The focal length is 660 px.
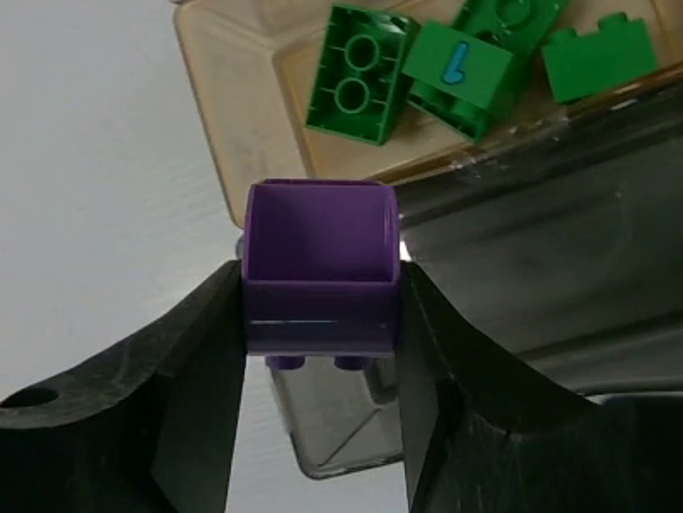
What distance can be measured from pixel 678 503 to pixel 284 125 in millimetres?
247

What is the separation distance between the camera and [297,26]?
26.2cm

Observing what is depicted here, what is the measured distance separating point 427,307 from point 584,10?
0.553 ft

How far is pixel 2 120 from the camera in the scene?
1.072 ft

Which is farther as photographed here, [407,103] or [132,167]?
[132,167]

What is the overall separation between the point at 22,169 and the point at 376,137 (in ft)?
0.621

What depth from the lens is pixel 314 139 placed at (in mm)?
270

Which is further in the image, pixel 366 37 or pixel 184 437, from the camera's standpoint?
pixel 366 37

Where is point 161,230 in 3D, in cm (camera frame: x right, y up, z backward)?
(-8.1, 1.2, -29.8)

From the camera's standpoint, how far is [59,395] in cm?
7.8

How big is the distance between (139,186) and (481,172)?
0.165m

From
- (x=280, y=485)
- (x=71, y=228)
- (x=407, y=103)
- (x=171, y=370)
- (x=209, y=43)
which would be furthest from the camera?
(x=71, y=228)

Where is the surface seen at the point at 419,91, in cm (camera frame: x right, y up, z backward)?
(2.6, 5.4, -21.5)

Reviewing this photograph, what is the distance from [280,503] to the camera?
28.7 cm

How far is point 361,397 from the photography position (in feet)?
0.844

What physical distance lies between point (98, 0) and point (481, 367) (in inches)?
11.26

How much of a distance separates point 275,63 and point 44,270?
0.504 ft

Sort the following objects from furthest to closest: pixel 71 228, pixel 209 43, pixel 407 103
pixel 71 228 → pixel 407 103 → pixel 209 43

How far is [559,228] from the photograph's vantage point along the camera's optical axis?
0.240m

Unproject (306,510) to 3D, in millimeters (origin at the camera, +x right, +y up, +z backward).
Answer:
(-15, -104, -283)

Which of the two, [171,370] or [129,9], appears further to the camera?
[129,9]

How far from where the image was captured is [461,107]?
0.693 ft

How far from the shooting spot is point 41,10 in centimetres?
31.5
